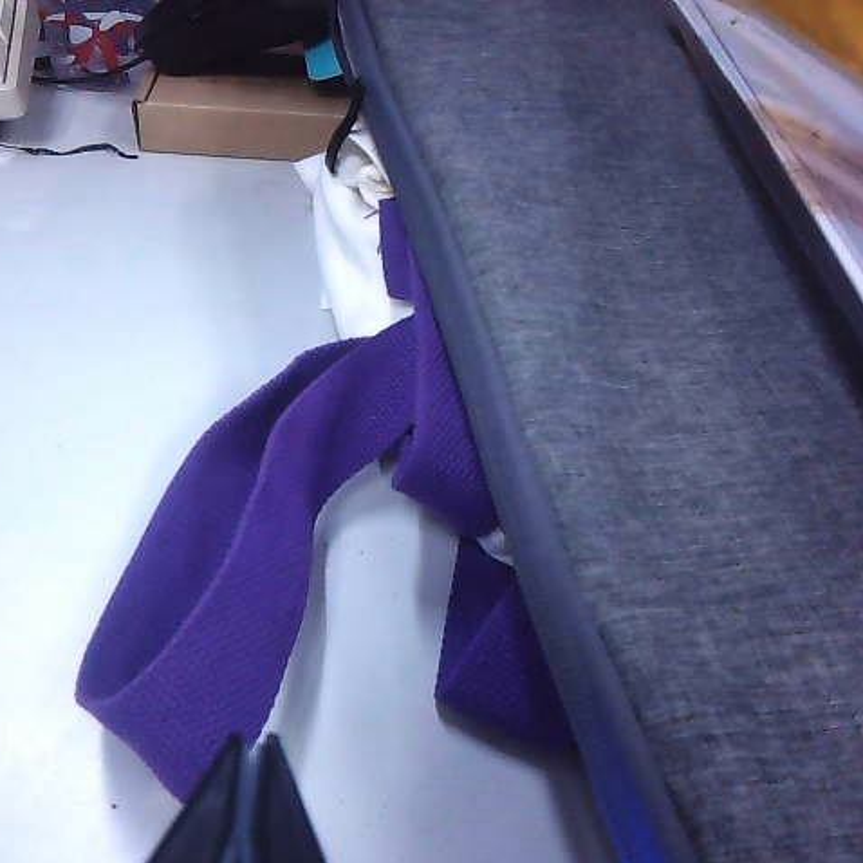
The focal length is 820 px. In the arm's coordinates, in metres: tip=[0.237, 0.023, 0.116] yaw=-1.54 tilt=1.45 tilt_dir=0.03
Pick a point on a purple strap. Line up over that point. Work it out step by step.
Purple strap: at (264, 540)
Where the gripper would land: below the picture
Gap right in the picture ≈ -0.008 m
Gap up in the picture ≈ 0.101 m
Picture right, in the arm's axes = (cos(yaw), sin(yaw)) = (cos(-1.54), sin(-1.54)) = (0.031, -1.000)
Picture up, in the arm's axes = (-sin(yaw), cos(yaw)) = (1.000, 0.031)
Move = gap right · picture right + gap up · picture up = -0.008 · (0.031, -1.000) + 0.101 · (1.000, 0.031) = (0.101, 0.011) m
Target = tip + move = (0.237, 0.023) + (0.101, 0.011) = (0.338, 0.034) m
Distance to move = √(0.101² + 0.011²) = 0.102 m
Lined up before moving (within 0.02 m)? 0.102 ≥ 0.02, so no
